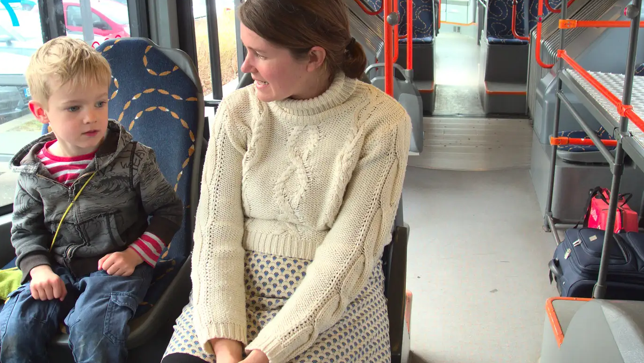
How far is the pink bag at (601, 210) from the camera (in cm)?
333.2
